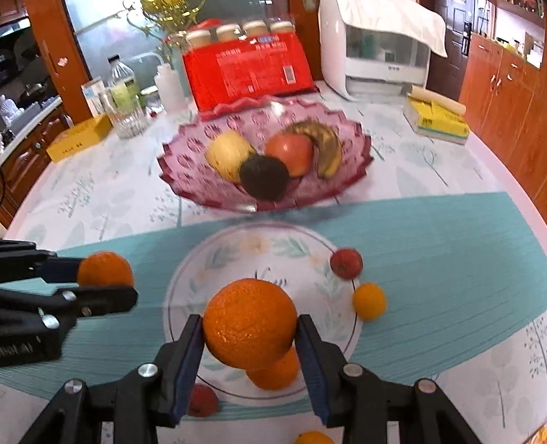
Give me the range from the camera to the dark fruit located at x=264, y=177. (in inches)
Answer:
11.0in
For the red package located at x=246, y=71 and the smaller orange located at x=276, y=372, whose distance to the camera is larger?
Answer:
the red package
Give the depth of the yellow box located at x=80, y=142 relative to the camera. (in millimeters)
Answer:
506mm
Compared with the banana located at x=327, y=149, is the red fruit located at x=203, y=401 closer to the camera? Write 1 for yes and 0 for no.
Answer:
1
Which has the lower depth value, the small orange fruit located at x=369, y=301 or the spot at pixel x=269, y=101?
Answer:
the small orange fruit located at x=369, y=301
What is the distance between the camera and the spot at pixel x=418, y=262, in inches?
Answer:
10.4in
